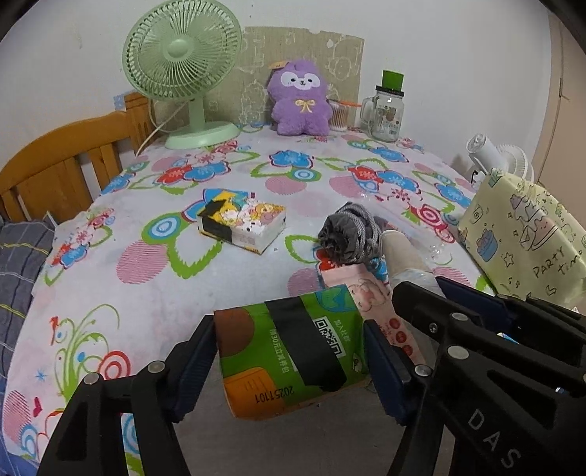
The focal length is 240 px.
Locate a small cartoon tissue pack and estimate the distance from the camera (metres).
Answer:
(243, 222), 0.201 metres

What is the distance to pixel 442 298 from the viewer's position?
90 mm

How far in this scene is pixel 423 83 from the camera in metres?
0.56

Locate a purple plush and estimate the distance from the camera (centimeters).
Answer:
[301, 99], 46.7 centimeters

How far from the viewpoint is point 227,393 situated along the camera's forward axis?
0.08m

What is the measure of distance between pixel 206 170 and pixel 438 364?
0.37m

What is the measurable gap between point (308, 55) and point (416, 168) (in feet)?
1.32

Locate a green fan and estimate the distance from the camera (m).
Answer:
[184,70], 0.306 m

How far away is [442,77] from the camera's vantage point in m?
0.54

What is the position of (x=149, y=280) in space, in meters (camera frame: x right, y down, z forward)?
(-0.122, 0.034, 0.176)

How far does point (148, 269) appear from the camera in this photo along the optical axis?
18.5cm

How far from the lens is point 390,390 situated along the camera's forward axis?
0.208ft

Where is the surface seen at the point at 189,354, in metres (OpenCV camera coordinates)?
(-0.039, 0.043, 0.077)

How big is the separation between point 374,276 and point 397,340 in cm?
5.9

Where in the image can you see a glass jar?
(386, 113)

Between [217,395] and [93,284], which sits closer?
[217,395]

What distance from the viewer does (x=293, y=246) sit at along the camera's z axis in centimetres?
21.7

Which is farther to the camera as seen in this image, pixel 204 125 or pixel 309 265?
pixel 204 125

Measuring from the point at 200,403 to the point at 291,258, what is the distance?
5.33 inches

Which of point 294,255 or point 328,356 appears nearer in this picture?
point 328,356

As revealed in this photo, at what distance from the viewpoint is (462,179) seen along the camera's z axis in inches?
16.51

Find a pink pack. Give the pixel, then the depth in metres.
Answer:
(368, 293), 0.167 metres
